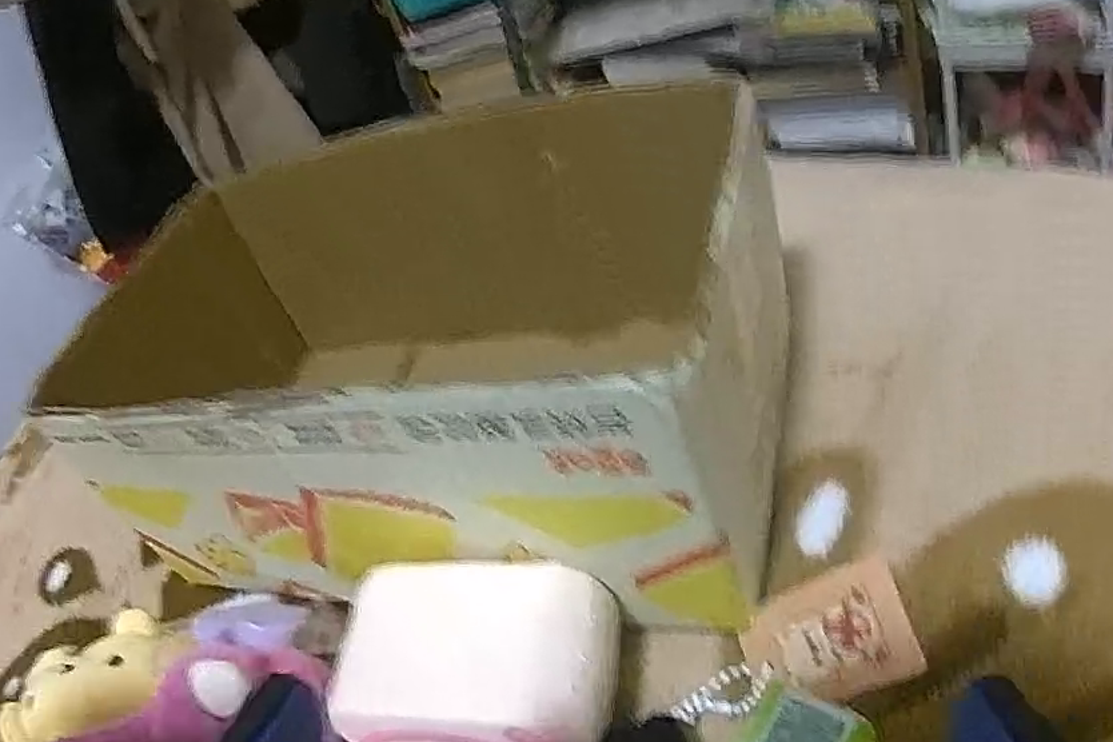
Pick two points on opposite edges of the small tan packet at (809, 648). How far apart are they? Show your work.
Actual span ≈ 5.0 cm
Edge pixels: (750, 672), (906, 610)
Span in the image = √((906 − 750)² + (672 − 610)²) = 168 px
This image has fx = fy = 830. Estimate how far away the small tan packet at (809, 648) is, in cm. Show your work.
Depth = focal length × actual span ÷ span in the image = 830 × 5.0 ÷ 168 = 24.7 cm
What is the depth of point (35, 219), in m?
0.977
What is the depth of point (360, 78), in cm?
112.8
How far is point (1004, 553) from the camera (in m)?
0.237
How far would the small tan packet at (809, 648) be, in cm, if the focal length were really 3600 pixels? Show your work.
Depth = focal length × actual span ÷ span in the image = 3600 × 5.0 ÷ 168 = 107.1 cm
